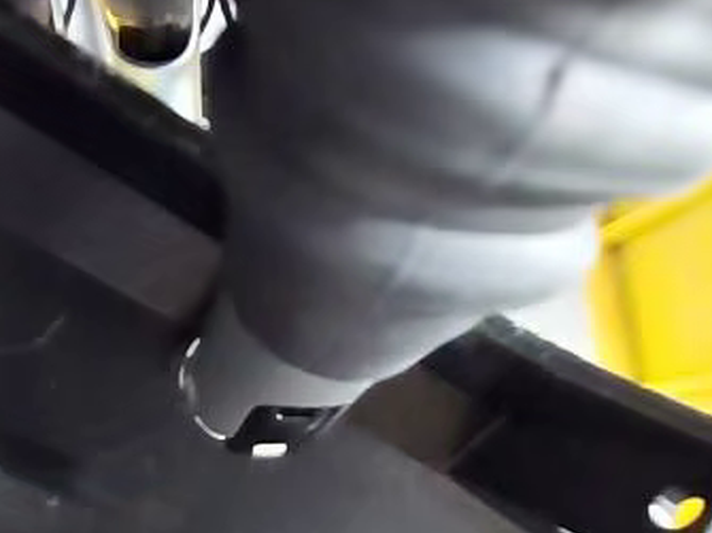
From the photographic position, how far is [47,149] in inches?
4.26

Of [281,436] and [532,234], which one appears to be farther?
[281,436]

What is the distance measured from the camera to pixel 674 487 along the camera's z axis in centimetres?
11.6

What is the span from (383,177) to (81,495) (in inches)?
3.93

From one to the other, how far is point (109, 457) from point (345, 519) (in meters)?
0.051

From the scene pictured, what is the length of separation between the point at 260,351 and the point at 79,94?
53mm

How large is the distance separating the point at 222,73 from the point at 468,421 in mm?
84

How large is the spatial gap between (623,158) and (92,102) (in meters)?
0.080

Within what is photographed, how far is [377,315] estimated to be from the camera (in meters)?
0.075

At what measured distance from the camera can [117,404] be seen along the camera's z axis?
0.399 feet

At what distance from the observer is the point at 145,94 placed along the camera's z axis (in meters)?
0.106

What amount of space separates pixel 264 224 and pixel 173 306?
0.162 feet

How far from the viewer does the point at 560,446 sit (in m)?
0.120

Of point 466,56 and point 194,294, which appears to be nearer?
point 466,56

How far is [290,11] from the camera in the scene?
57 millimetres

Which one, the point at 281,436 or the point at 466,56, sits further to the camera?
the point at 281,436

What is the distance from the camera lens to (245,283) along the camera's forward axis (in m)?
0.080

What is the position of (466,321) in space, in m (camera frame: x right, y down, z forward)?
(0.012, 0.006, 0.073)

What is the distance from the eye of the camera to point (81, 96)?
10.3 cm

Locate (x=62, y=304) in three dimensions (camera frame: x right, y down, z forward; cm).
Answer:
(-5.7, 0.7, 11.8)

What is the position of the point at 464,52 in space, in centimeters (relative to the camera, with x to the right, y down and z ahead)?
(0.9, -1.9, 6.3)
